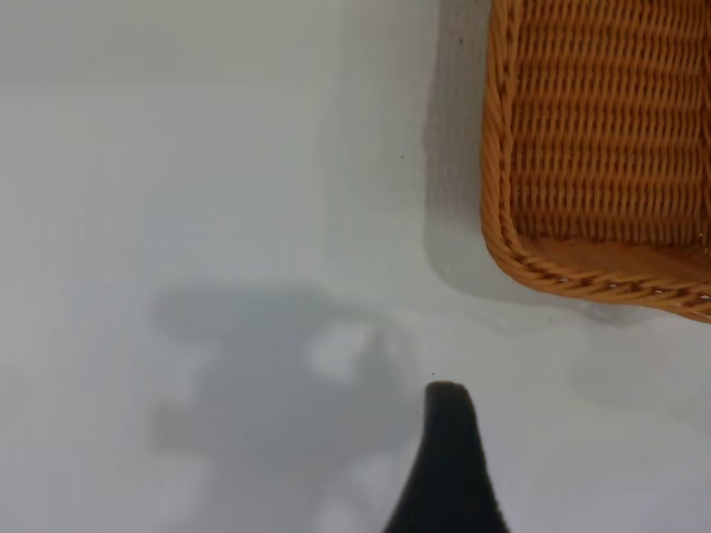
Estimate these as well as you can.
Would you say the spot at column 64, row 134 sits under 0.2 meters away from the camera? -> No
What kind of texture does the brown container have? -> woven wicker
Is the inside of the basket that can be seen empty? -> yes
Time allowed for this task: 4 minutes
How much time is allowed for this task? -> 4 minutes
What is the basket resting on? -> a white surface
